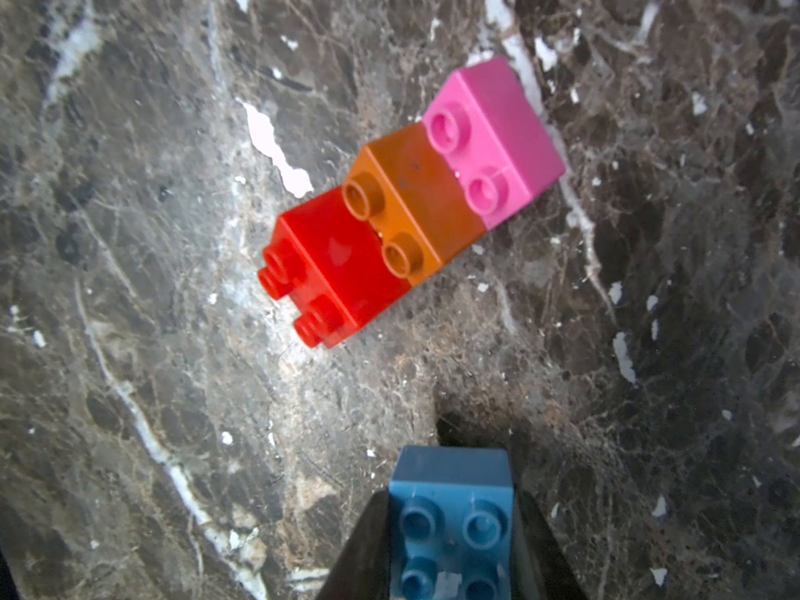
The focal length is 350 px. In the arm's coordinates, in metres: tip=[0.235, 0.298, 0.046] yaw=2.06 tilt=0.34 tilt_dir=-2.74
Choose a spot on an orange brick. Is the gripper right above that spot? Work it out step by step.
Orange brick: at (403, 192)
Spot straight below the gripper: (446, 509)
Gap right in the picture ≈ -0.010 m
Gap up in the picture ≈ 0.078 m
Picture right, in the arm's axes = (cos(yaw), sin(yaw)) = (cos(2.06), sin(2.06)) = (-0.470, 0.883)
Picture up, in the arm's axes = (-sin(yaw), cos(yaw)) = (-0.883, -0.470)
Move = gap right * picture right + gap up * picture up = -0.010 * (-0.470, 0.883) + 0.078 * (-0.883, -0.470) = (-0.064, -0.045) m
Goal = tip + move = (0.235, 0.298) + (-0.064, -0.045) = (0.171, 0.253) m
Length of the move = sqrt((-0.064)^2 + (-0.045)^2) = 0.078 m
Lined up (within 0.02 m)? 0.078 >= 0.02, so no
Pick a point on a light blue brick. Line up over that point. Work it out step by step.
Light blue brick: at (451, 486)
Spot straight below the gripper: (446, 509)
Gap right in the picture ≈ 0.001 m
Gap up in the picture ≈ 0.011 m
Picture right, in the arm's axes = (cos(yaw), sin(yaw)) = (cos(2.06), sin(2.06)) = (-0.470, 0.883)
Picture up, in the arm's axes = (-sin(yaw), cos(yaw)) = (-0.883, -0.470)
Move = gap right * picture right + gap up * picture up = 0.001 * (-0.470, 0.883) + 0.011 * (-0.883, -0.470) = (-0.010, -0.004) m
Goal = tip + move = (0.235, 0.298) + (-0.010, -0.004) = (0.225, 0.294) m
Length of the move = sqrt((-0.010)^2 + (-0.004)^2) = 0.011 m
Lined up before the move (within 0.02 m)? 0.011 < 0.02, so yes
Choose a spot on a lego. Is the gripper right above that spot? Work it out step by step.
Lego: at (485, 129)
Spot straight below the gripper: (446, 509)
Gap right in the picture ≈ 0.009 m
Gap up in the picture ≈ 0.091 m
Picture right, in the arm's axes = (cos(yaw), sin(yaw)) = (cos(2.06), sin(2.06)) = (-0.470, 0.883)
Picture up, in the arm's axes = (-sin(yaw), cos(yaw)) = (-0.883, -0.470)
Move = gap right * picture right + gap up * picture up = 0.009 * (-0.470, 0.883) + 0.091 * (-0.883, -0.470) = (-0.085, -0.035) m
Goal = tip + move = (0.235, 0.298) + (-0.085, -0.035) = (0.150, 0.263) m
Length of the move = sqrt((-0.085)^2 + (-0.035)^2) = 0.092 m
Lined up (within 0.02 m)? 0.092 >= 0.02, so no
